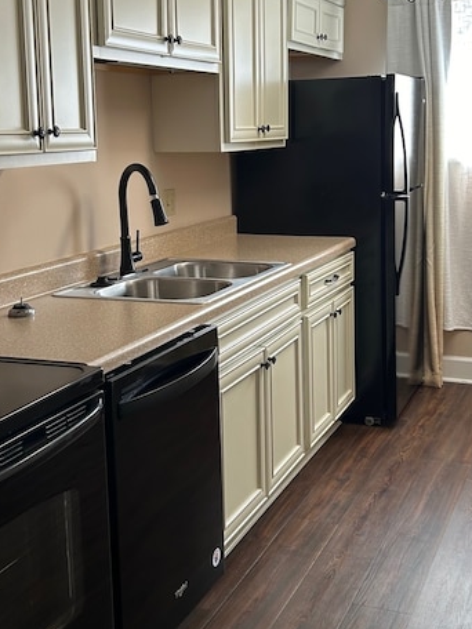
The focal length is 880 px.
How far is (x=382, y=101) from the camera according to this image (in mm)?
3919

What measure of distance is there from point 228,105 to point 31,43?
1.27 meters

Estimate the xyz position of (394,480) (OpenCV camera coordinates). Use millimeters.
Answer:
(646, 675, 3660)

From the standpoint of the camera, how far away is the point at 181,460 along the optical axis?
2.42 meters

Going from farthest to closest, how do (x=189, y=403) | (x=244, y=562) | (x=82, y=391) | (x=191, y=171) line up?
(x=191, y=171) > (x=244, y=562) > (x=189, y=403) > (x=82, y=391)

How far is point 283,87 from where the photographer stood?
395cm

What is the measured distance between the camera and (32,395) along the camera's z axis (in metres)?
1.82

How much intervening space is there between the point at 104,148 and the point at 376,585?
1.77 m

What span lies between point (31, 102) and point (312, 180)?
2100mm

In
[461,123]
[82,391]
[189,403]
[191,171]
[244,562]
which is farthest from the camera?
[461,123]

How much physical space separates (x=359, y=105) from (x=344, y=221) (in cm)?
54

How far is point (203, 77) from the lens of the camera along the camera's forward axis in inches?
133

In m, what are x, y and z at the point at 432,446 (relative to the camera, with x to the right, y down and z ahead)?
(0.89, 0.59, 4.03)

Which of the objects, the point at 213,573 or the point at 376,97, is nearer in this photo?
the point at 213,573

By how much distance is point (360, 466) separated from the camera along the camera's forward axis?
3.81 meters

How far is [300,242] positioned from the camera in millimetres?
4000

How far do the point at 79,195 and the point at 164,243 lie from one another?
2.04 ft

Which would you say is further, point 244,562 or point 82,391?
point 244,562

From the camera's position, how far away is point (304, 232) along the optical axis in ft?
13.9

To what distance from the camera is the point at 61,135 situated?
2.39 meters

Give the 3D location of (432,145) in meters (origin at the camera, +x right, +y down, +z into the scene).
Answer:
(1.05, -0.90, 4.62)

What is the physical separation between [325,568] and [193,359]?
38.3 inches

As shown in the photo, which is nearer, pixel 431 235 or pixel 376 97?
pixel 376 97
